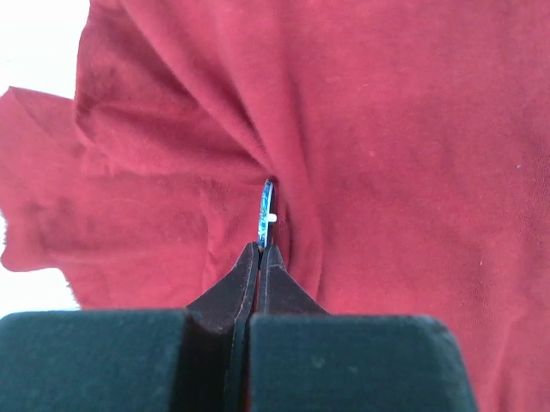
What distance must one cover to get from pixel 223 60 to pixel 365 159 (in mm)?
85

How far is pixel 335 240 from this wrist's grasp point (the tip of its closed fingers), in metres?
0.057

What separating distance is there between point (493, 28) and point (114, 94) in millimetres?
184

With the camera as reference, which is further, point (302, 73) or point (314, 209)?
point (314, 209)

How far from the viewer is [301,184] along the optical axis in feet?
0.569

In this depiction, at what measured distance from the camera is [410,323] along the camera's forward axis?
1.30 inches

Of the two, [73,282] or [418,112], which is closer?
[418,112]

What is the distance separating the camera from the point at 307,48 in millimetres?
157

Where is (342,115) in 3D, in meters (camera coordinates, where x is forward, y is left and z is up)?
(0.167, -0.032, 0.047)

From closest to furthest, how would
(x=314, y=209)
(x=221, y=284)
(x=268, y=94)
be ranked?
(x=221, y=284), (x=268, y=94), (x=314, y=209)

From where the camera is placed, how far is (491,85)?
0.151 metres

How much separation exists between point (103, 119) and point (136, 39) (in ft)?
0.148

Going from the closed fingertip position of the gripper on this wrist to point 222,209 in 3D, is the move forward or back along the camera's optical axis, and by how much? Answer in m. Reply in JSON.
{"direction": "forward", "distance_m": 0.041}

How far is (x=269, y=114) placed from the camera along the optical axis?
161 millimetres

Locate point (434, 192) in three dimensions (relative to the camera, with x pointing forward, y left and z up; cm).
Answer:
(17.2, -8.1, 0.9)

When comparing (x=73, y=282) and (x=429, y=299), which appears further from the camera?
(x=73, y=282)

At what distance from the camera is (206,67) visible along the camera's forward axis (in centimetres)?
16.3

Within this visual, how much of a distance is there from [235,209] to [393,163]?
87mm

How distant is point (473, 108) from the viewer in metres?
0.156

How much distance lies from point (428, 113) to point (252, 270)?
11.5cm

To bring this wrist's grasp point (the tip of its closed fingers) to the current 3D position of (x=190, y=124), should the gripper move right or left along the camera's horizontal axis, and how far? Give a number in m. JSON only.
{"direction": "left", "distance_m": 0.040}

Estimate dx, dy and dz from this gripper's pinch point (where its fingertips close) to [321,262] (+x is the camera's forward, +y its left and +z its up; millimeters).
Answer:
(45, -32, -11)

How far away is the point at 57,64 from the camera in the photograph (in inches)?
7.34

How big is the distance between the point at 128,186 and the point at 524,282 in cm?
23.2

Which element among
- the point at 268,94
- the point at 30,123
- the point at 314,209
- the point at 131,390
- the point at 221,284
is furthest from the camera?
the point at 30,123

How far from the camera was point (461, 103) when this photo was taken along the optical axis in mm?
156

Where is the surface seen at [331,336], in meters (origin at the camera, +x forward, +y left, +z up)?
(0.032, -0.005, -0.012)
